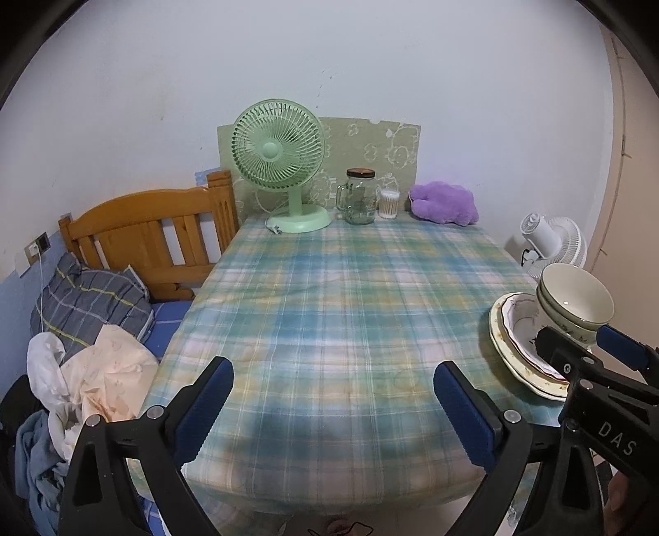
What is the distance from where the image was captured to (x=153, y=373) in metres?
0.44

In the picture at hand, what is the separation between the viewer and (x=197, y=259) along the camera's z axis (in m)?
0.81

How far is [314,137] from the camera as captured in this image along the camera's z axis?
1.454 ft

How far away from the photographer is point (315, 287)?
420 mm

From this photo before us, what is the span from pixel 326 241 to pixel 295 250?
0.263 ft

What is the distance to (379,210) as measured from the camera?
0.69 m

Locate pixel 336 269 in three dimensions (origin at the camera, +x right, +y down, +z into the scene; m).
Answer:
(0.008, -0.034, 0.467)

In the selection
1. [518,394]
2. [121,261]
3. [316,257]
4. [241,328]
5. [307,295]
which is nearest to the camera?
[518,394]

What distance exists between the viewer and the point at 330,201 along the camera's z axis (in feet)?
2.42

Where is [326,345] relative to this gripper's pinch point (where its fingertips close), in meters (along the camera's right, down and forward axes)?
(-0.007, 0.039, 0.191)

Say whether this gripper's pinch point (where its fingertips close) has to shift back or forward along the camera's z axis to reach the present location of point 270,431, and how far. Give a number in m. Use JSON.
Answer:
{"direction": "forward", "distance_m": 0.092}

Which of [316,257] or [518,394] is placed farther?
[316,257]

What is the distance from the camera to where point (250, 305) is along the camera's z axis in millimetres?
383

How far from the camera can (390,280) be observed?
44.0 centimetres

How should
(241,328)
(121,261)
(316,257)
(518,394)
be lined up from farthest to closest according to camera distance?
1. (121,261)
2. (316,257)
3. (241,328)
4. (518,394)

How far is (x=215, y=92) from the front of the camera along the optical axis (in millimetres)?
505

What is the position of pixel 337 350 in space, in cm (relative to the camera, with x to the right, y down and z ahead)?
(0.7, 8.0, 31.5)

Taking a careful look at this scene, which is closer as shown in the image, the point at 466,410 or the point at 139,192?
the point at 466,410

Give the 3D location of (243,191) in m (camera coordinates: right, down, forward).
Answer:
(-0.273, -0.295, 0.704)

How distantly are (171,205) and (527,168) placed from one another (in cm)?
124.6

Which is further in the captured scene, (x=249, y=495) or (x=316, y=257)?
(x=316, y=257)

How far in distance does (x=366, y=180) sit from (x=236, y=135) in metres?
0.33

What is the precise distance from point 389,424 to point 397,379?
0.06 m

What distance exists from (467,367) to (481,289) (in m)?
0.20

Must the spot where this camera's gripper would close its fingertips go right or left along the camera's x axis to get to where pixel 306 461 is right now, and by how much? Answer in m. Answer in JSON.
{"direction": "left", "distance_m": 0.024}

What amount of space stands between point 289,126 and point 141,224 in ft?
2.19

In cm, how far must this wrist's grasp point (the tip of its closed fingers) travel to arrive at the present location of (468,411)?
7.6
